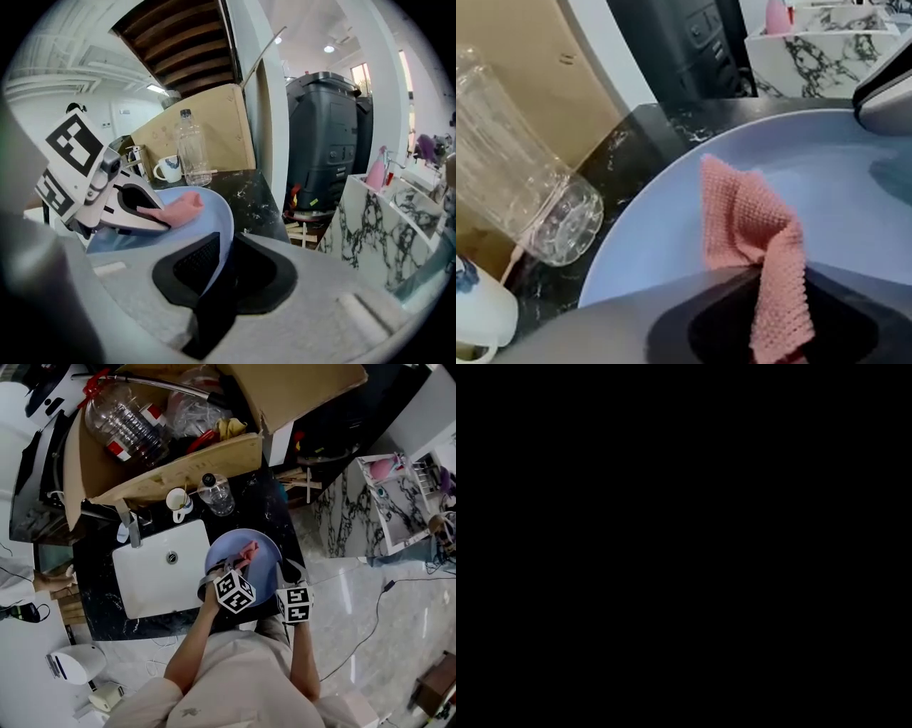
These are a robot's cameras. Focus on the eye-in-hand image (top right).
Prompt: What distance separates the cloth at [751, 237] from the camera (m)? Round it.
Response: 0.11m

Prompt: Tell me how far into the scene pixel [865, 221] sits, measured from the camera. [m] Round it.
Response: 0.10m

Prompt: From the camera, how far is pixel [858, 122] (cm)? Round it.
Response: 10cm

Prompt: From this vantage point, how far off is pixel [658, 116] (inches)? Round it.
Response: 12in

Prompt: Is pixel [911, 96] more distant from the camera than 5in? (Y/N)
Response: N

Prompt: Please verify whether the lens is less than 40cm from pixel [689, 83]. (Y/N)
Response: N

